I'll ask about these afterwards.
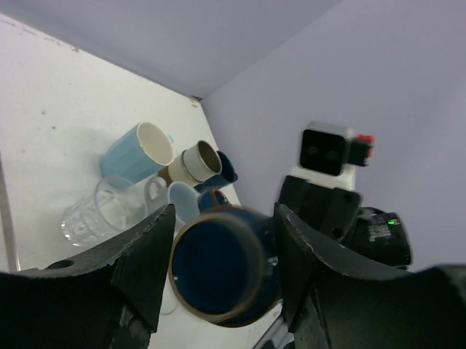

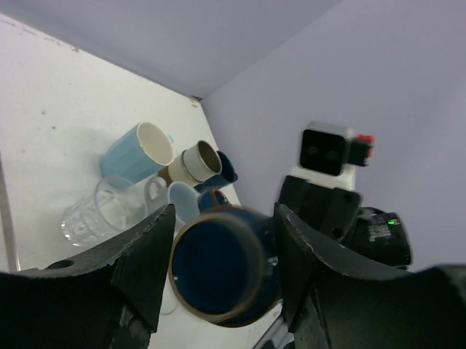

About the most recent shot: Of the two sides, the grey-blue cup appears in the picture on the left.
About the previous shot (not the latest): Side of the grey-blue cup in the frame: left.
